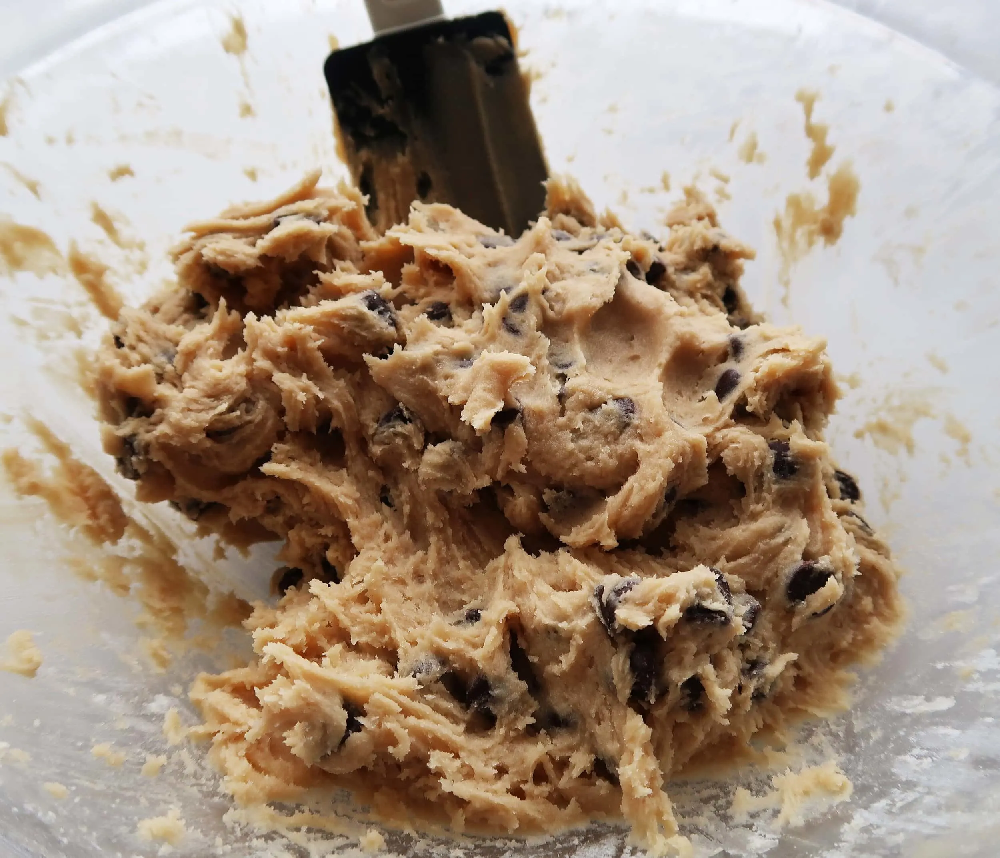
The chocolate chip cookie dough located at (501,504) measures 19.5 cm across.
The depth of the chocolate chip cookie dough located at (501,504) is 25.1 cm.
